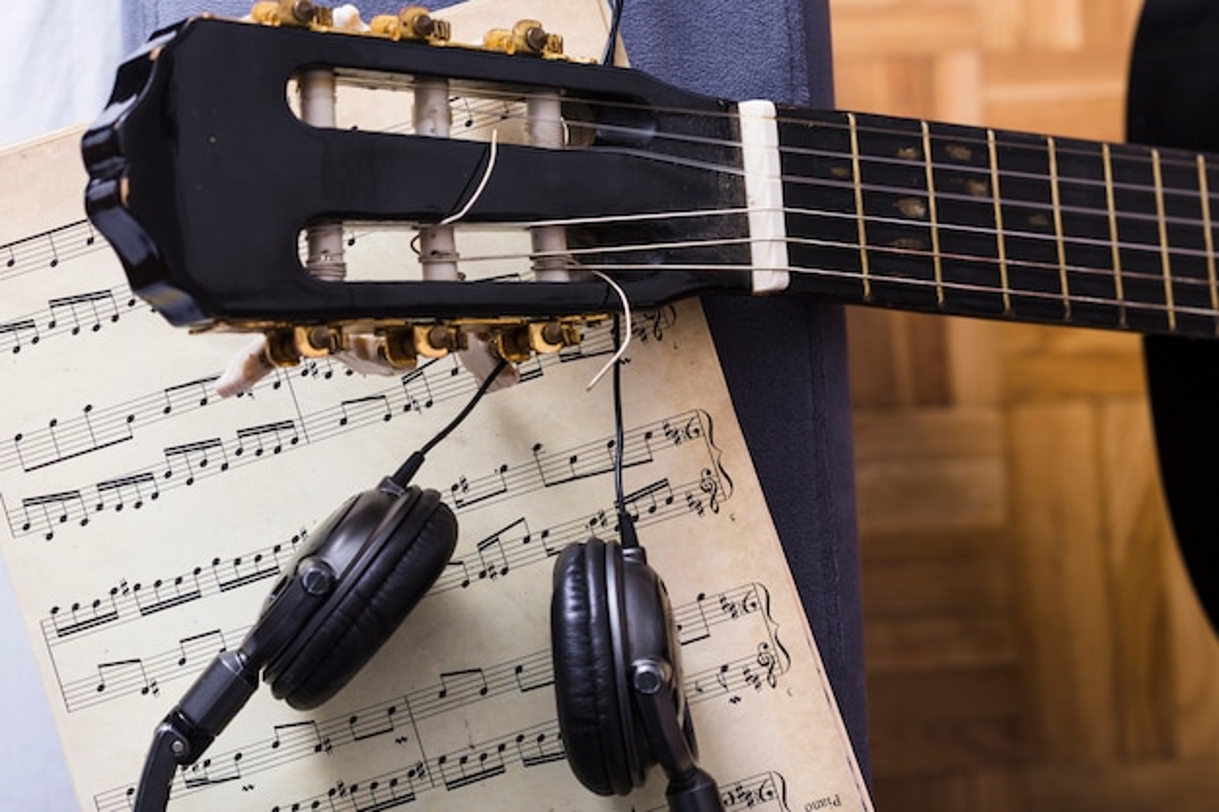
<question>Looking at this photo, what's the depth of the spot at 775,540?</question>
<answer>69.1 cm.</answer>
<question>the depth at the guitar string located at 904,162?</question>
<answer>65.2 cm.</answer>
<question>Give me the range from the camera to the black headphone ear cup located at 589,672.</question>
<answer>60.1 cm.</answer>
